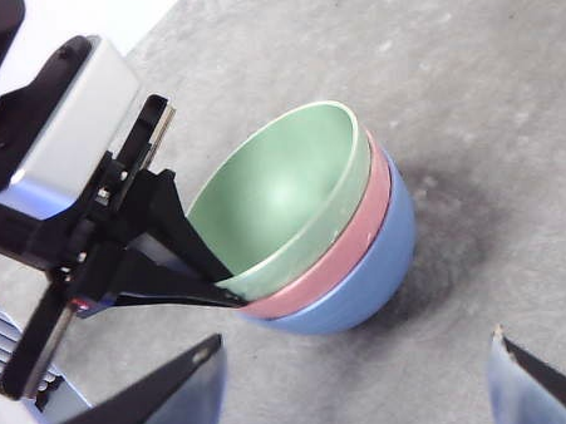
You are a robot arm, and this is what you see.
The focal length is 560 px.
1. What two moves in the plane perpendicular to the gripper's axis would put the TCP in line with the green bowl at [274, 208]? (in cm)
Left by 5.9 cm and down by 5.4 cm
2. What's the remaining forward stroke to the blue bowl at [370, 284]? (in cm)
16.9 cm
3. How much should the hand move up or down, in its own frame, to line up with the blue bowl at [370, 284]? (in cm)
Down by 6.5 cm
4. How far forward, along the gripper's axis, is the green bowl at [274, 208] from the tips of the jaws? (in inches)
10.7 in
